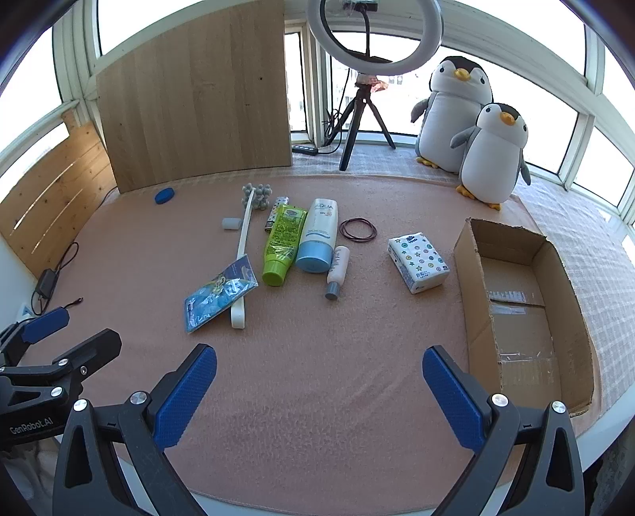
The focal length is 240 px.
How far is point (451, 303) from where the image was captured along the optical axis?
0.27m

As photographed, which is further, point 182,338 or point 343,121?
point 343,121

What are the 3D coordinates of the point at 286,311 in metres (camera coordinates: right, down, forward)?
(-0.037, 0.042, 0.281)

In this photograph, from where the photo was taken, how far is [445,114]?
1.267 feet

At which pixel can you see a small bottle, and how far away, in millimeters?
(337,272), 290 millimeters

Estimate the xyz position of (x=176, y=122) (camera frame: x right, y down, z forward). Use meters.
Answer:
(-0.333, -0.358, 0.419)

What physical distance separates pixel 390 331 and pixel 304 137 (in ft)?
1.77

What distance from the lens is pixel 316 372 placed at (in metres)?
0.24

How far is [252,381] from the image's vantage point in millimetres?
231

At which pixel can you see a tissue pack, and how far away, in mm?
[419,262], 281 mm

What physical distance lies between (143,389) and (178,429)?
0.778ft

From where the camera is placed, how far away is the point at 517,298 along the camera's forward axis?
0.26 m

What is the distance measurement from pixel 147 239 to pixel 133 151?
1.058ft

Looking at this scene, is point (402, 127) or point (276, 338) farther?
point (402, 127)

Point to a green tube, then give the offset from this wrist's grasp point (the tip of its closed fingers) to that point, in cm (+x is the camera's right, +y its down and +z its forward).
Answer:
(283, 244), offset (-4.9, -7.8, 20.0)

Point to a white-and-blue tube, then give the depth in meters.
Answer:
[318,236], 0.313 meters

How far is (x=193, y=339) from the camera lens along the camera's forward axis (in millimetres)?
261

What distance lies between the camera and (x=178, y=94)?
37.1 cm

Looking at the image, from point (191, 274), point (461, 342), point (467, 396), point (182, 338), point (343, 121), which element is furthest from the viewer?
point (343, 121)

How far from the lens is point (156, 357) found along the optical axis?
0.24 meters

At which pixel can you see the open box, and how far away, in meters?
(468, 254), 0.259 meters

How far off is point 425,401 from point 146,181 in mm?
767
